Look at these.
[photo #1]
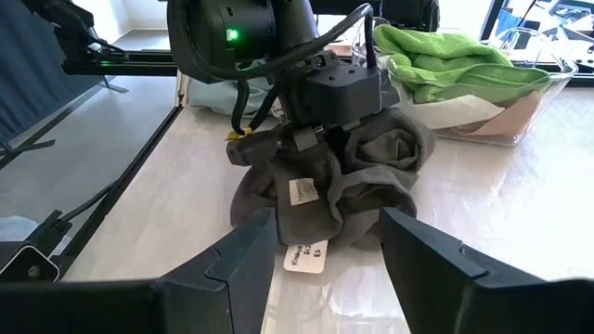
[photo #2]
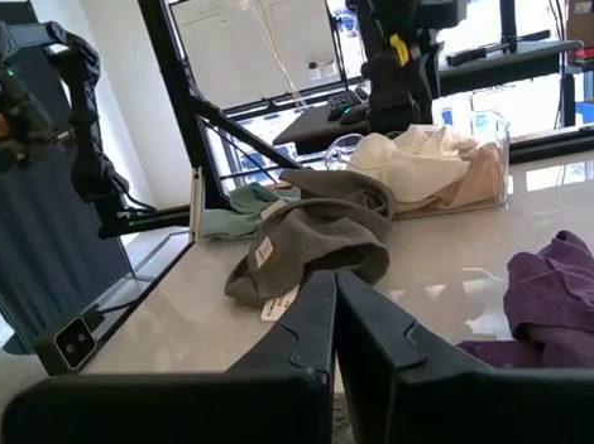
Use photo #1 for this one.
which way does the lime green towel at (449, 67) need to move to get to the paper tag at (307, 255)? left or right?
left
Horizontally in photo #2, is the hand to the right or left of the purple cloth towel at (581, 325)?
left
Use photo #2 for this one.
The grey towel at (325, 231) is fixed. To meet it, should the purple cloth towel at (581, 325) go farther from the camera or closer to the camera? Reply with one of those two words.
farther
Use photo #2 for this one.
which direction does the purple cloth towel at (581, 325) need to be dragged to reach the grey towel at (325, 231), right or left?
left
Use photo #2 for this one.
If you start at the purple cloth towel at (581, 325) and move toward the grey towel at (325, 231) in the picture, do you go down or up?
up
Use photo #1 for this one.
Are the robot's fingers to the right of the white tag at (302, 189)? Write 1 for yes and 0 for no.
1
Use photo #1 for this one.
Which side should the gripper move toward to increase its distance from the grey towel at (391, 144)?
left
